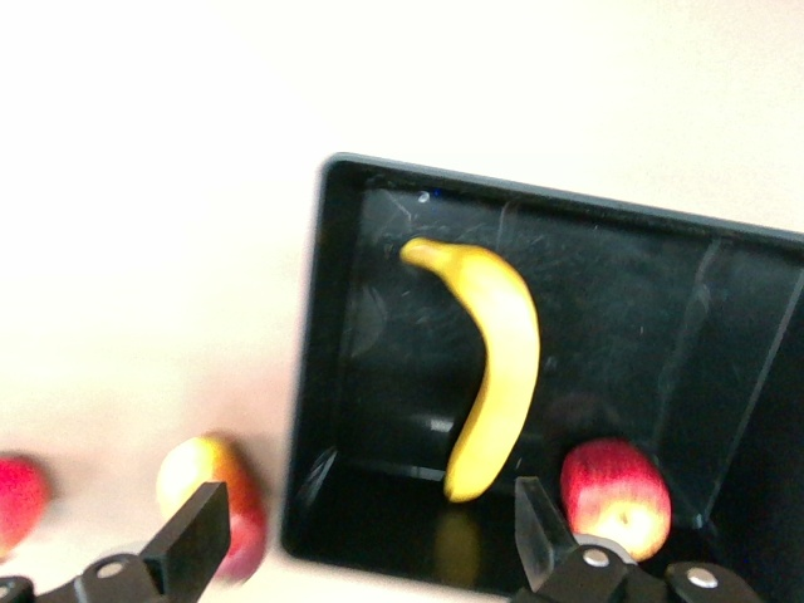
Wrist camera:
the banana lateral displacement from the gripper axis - 7.0 centimetres right
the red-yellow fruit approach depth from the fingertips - 18.5 centimetres
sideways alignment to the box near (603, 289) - 14.8 centimetres right
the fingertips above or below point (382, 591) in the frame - above
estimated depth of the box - 34.0 centimetres
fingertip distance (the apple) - 22.6 centimetres
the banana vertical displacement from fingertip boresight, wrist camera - 0.5 centimetres up
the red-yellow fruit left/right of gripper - left
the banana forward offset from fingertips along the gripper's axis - 16.1 centimetres
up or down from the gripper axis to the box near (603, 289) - up
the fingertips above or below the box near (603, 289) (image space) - below
